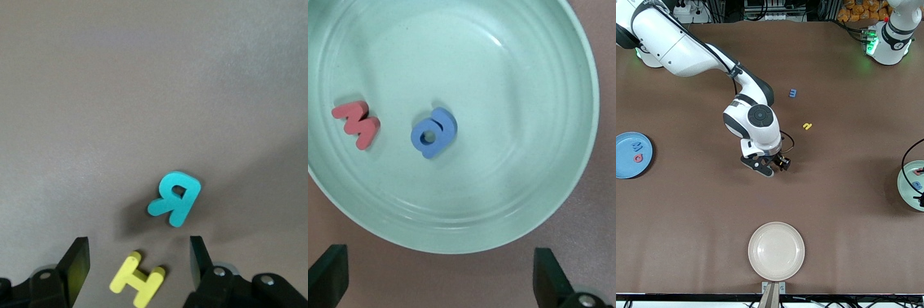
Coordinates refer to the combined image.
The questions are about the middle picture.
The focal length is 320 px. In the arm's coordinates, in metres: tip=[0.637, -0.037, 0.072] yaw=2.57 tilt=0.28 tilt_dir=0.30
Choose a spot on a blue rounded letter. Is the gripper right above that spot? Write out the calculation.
Blue rounded letter: at (433, 132)
Spot straight below the gripper: (464, 201)
Gap right in the image ≈ -0.021 m
Gap up in the image ≈ 0.052 m
Image right, in the arm's axes = (cos(yaw), sin(yaw)) = (cos(2.57), sin(2.57)) = (-0.841, 0.541)
Image up, in the arm's axes = (-sin(yaw), cos(yaw)) = (-0.541, -0.841)
Move = gap right * image right + gap up * image up = -0.021 * (-0.841, 0.541) + 0.052 * (-0.541, -0.841) = (-0.010, -0.055) m
Target = tip + move = (0.637, -0.037) + (-0.010, -0.055) = (0.627, -0.092) m
Length of the move = sqrt((-0.010)^2 + (-0.055)^2) = 0.056 m
Lined up (within 0.02 m)? 0.056 >= 0.02, so no
